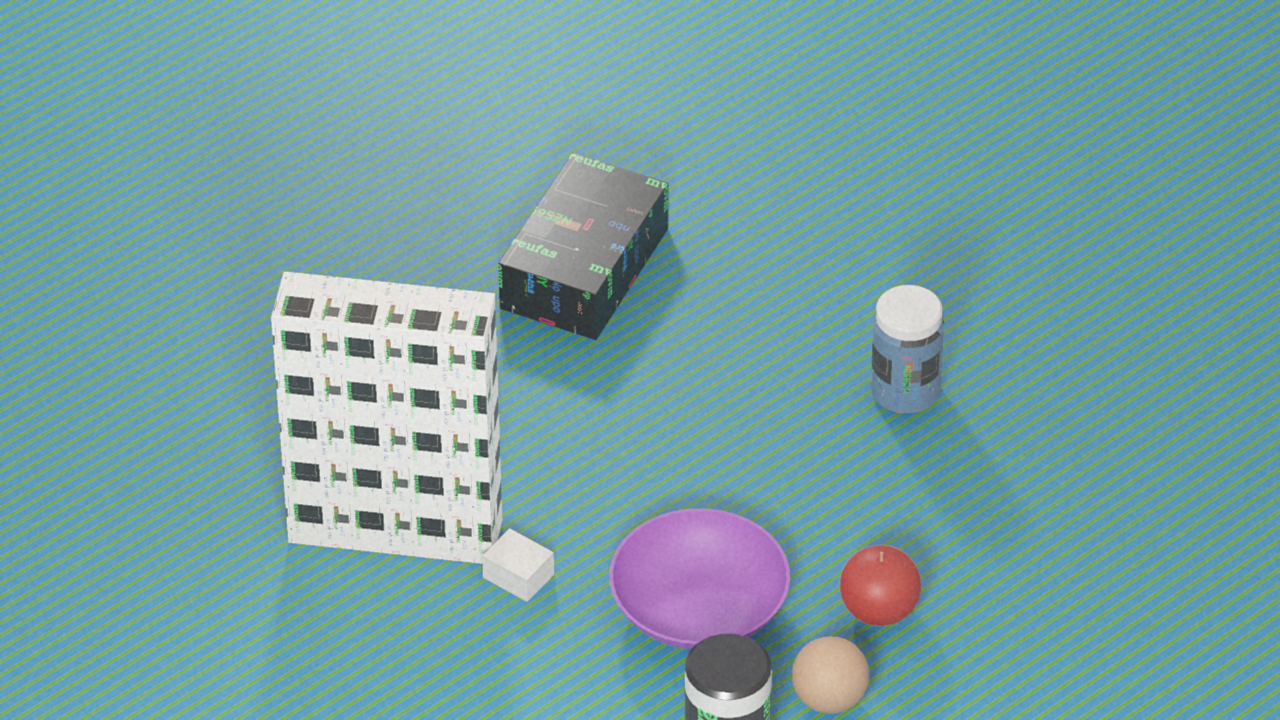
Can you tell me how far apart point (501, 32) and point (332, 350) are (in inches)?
29.07

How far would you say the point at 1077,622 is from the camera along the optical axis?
185.09 inches

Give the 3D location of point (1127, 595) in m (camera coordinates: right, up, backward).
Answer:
(0.433, -0.209, -4.723)

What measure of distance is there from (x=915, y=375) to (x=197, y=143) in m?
0.77

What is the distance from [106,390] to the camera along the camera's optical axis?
4901 millimetres

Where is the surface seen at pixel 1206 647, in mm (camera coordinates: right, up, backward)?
(498, -253, -4681)

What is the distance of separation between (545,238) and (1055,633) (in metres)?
0.63

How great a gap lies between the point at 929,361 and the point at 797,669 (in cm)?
37.2

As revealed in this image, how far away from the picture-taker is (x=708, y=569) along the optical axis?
474.0 cm

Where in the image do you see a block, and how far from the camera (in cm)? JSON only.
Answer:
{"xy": [518, 565], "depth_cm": 471.1}

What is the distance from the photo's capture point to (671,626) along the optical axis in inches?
184.80

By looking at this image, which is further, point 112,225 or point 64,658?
point 112,225

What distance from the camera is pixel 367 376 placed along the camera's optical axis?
4.60 meters

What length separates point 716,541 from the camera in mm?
4745

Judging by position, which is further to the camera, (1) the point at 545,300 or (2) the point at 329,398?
(1) the point at 545,300

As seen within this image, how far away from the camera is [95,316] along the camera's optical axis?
4.97m

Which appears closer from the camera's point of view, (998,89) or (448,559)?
(448,559)

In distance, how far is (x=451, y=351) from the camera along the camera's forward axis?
14.953 ft
